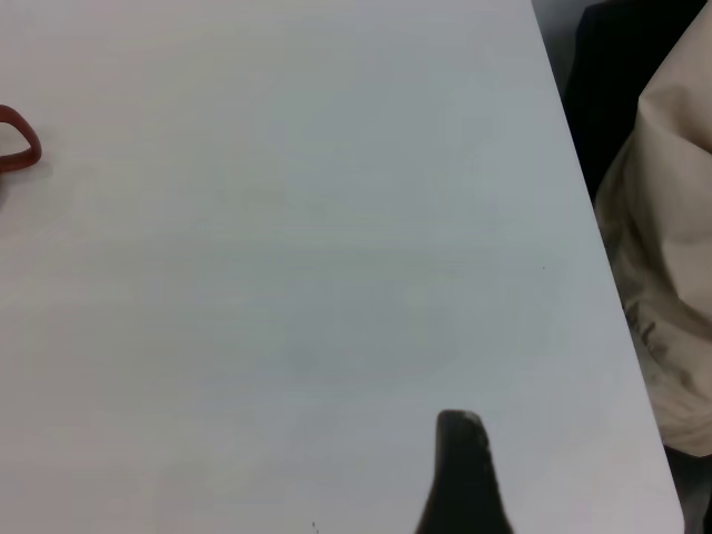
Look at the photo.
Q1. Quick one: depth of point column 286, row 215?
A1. 555 mm

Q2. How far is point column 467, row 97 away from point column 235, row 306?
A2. 304 mm

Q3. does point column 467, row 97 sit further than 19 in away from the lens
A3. yes

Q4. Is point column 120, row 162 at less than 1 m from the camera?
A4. yes

